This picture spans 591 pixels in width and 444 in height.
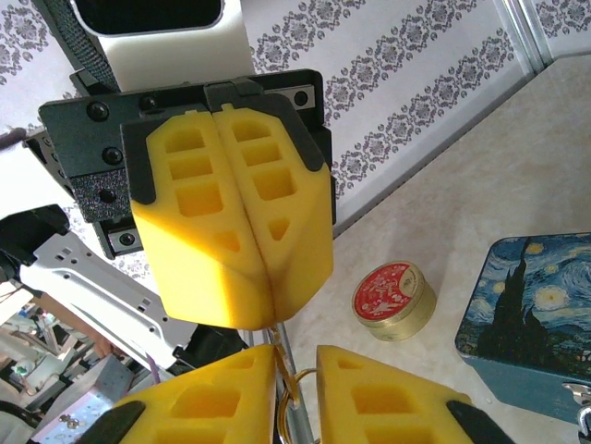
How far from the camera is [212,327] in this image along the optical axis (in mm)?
447

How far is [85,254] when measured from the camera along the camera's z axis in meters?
0.417

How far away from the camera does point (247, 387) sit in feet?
0.228

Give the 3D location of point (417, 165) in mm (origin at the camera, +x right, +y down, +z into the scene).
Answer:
(261, -130, 775)

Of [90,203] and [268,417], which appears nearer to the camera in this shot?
[268,417]

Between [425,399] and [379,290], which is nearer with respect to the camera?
[425,399]

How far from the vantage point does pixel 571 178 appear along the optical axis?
445mm

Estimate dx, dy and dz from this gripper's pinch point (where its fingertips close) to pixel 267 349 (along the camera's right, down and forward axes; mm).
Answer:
(-7, -6, -7)

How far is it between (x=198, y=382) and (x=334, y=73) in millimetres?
699

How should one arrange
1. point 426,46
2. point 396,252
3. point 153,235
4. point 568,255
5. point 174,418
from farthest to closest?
1. point 426,46
2. point 396,252
3. point 568,255
4. point 153,235
5. point 174,418

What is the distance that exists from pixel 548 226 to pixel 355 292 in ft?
0.785

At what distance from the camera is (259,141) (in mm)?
102

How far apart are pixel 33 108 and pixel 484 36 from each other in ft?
2.695

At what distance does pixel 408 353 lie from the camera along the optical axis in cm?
40.8

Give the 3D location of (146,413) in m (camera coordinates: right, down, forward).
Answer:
(-0.025, 0.032, 0.061)

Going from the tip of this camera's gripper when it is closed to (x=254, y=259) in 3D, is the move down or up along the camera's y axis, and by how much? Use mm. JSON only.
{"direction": "up", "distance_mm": 28}

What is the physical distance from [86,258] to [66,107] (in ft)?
1.163

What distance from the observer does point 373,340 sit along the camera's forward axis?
1.498 feet

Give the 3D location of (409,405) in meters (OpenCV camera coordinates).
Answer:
(0.021, 0.034, 0.068)

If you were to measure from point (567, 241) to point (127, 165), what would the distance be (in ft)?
1.103

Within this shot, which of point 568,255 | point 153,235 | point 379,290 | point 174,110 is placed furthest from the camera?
point 379,290

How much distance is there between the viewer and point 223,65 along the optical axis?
137 mm

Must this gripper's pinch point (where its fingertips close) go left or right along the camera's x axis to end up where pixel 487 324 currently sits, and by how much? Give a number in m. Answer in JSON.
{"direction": "right", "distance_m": 0.153}

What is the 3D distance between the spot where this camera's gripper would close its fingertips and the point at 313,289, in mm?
20

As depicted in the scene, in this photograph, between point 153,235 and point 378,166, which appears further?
point 378,166

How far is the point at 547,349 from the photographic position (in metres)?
0.246

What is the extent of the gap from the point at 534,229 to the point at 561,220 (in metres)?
0.029
